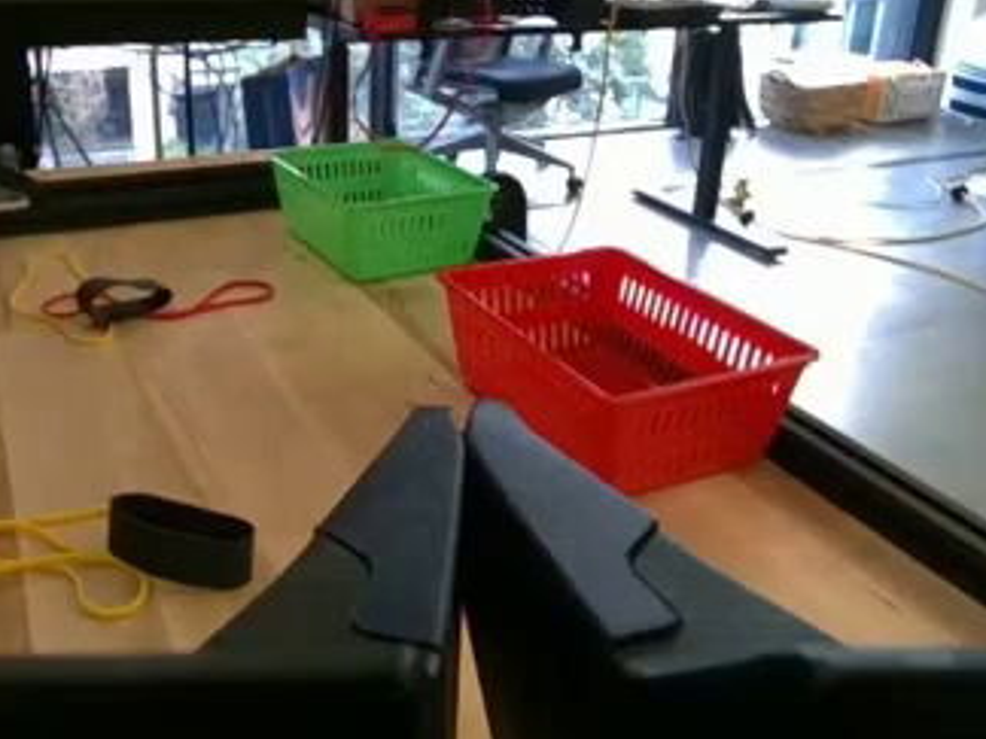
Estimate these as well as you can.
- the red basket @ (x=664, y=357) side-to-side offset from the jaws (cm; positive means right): 13.6
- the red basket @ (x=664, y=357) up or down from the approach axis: down
